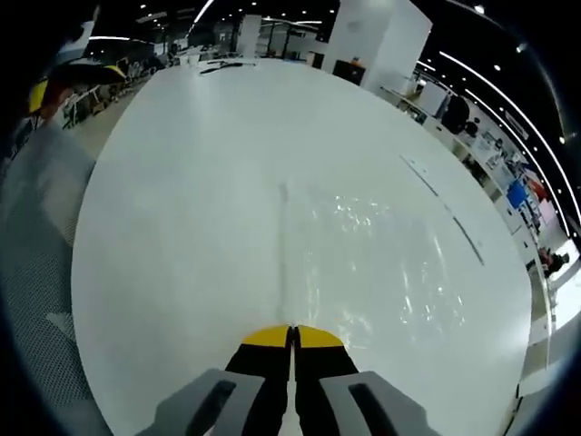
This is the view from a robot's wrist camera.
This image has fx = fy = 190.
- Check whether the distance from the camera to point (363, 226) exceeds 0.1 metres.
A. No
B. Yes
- B. Yes
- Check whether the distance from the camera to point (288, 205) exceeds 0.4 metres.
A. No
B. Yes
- A. No
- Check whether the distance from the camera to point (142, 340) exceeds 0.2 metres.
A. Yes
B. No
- B. No
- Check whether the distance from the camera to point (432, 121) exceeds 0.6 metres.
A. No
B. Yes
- B. Yes
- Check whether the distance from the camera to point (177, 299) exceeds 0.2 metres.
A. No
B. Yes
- A. No
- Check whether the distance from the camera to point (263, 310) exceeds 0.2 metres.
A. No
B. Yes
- A. No
